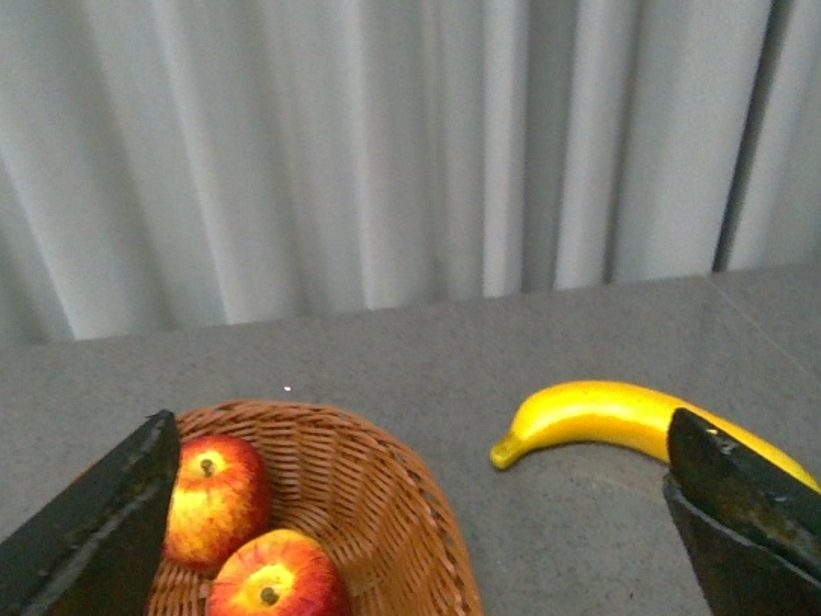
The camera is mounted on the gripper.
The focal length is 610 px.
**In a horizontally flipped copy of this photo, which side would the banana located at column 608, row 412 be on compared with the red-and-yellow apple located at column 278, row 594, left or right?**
left

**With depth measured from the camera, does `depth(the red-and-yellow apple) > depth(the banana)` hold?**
no

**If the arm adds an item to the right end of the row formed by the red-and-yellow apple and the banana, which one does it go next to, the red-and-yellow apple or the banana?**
the banana

